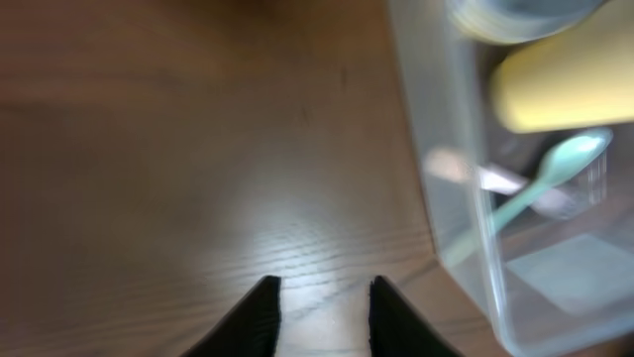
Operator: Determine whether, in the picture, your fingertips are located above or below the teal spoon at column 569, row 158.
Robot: Below
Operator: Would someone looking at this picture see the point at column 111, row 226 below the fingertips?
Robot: No
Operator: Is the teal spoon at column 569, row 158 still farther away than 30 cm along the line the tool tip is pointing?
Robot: No
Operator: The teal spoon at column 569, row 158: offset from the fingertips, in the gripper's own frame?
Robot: 22.6 cm right; 3.7 cm down; 19.6 cm forward
